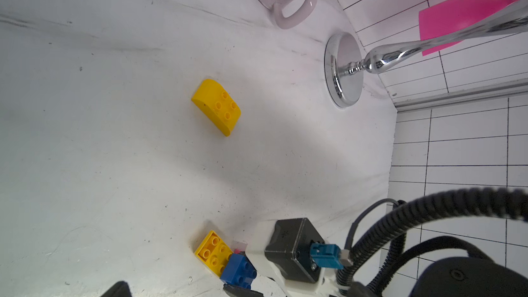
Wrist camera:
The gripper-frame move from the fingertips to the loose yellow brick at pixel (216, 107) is 1 inch left, 1 inch up and 8 inches forward.
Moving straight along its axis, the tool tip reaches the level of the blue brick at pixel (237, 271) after 4 inches.
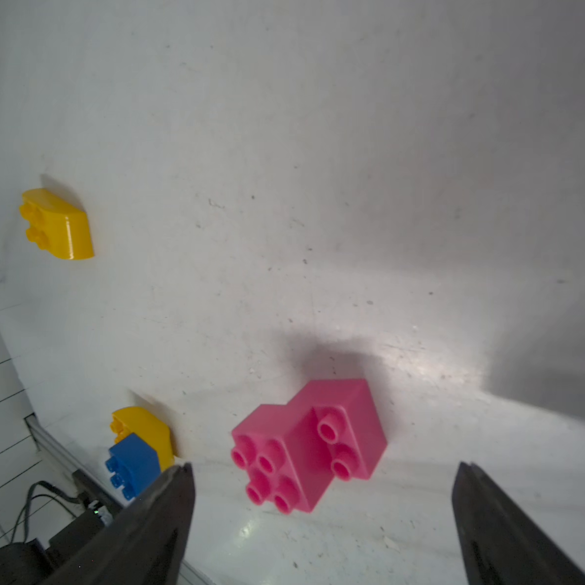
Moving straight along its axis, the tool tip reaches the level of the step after 1 inch.
